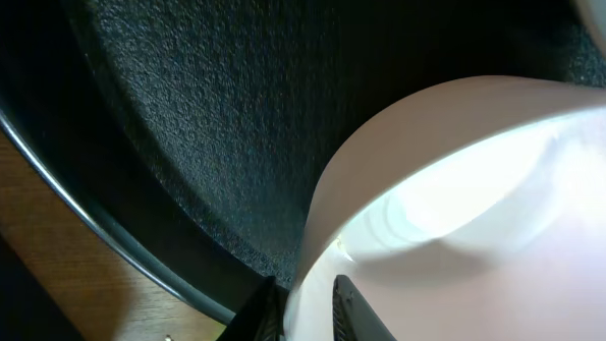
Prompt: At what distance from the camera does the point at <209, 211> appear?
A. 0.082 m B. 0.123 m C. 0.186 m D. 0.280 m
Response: B

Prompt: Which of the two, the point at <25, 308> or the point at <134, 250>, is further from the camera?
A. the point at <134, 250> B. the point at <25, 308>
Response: B

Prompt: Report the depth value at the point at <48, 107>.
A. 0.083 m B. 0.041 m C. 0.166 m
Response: A

